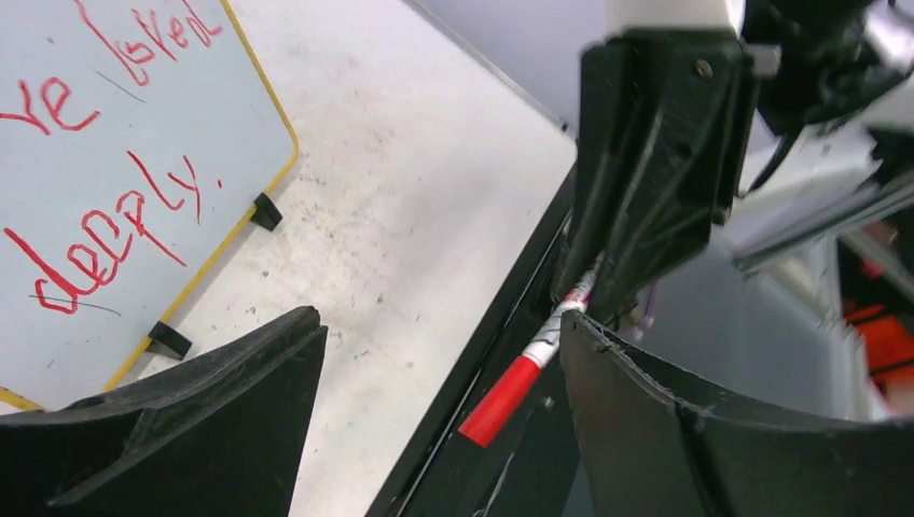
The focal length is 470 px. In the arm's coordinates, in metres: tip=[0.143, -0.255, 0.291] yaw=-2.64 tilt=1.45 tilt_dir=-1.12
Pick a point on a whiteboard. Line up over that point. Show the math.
Whiteboard: at (147, 137)
Going straight down, the gripper lands at: (298, 452)
Gap right in the picture ≈ -0.153 m
Gap up in the picture ≈ 0.175 m
Picture right, in the arm's axes = (cos(yaw), sin(yaw)) = (cos(-2.64), sin(-2.64)) = (-0.877, -0.481)
Picture up, in the arm's axes = (-sin(yaw), cos(yaw)) = (0.481, -0.877)
Move = gap right × picture right + gap up × picture up = -0.153 × (-0.877, -0.481) + 0.175 × (0.481, -0.877) = (0.218, -0.080) m
Goal = tip + move = (0.143, -0.255) + (0.218, -0.080) = (0.361, -0.335) m
Length of the move = √(0.218² + (-0.080)²) = 0.232 m
Lined up before the move (within 0.02 m)? 0.232 ≥ 0.02, so no
